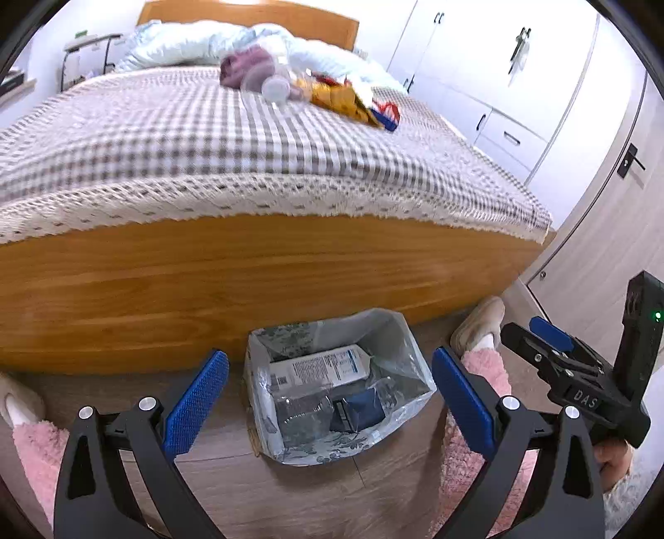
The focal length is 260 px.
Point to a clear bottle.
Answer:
(276, 88)

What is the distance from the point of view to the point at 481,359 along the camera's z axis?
538 millimetres

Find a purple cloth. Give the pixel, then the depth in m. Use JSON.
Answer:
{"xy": [245, 66], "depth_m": 0.236}

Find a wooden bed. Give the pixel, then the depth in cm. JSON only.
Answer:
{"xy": [249, 286], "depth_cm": 27.4}

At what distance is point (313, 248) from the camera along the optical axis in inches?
10.38

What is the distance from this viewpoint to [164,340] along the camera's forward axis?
0.971ft

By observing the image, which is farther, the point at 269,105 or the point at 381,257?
the point at 381,257

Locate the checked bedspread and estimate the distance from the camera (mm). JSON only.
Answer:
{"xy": [208, 137], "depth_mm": 164}

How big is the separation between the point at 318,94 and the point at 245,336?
365mm

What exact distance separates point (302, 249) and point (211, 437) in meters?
0.41

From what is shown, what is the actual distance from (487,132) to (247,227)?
1.60 metres

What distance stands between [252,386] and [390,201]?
0.971 ft

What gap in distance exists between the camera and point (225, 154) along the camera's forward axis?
0.559ft

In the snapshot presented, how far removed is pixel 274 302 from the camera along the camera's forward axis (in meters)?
0.31

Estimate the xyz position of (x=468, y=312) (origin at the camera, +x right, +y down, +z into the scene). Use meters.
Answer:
(0.503, 0.120, 0.817)

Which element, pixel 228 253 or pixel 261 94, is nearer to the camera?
pixel 228 253

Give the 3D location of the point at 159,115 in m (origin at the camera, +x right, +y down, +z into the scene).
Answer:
(-0.154, -0.150, 0.160)

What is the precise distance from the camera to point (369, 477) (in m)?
0.41

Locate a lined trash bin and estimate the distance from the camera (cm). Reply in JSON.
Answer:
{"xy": [338, 388], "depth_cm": 44.4}

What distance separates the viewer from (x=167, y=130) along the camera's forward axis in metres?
0.15

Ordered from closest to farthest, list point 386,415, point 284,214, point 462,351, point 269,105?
point 284,214
point 269,105
point 386,415
point 462,351

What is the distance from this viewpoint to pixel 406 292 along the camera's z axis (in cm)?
43.3
